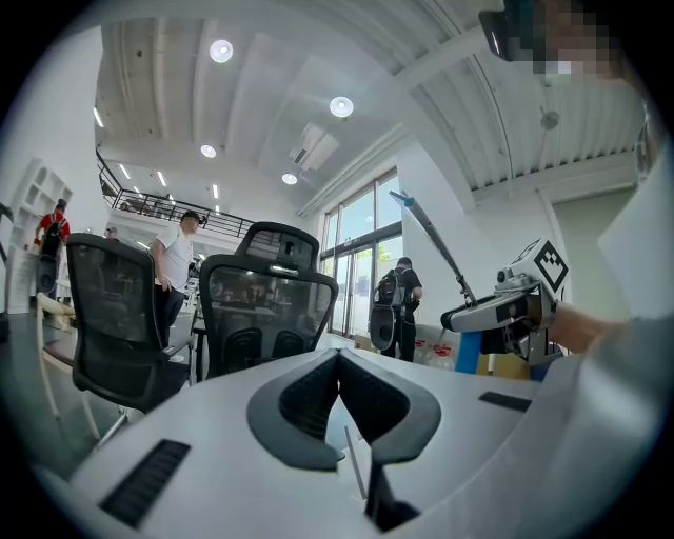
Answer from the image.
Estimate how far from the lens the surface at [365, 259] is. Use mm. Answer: Around 3930 mm.
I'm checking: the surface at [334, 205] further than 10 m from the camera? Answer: Nope
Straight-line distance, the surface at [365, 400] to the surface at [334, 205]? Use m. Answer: Roughly 5.745 m.
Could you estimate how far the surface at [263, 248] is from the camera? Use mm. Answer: It's about 521 mm away.
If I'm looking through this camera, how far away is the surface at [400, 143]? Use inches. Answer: Roughly 118.9 in.
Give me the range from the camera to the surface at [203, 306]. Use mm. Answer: Around 410 mm.
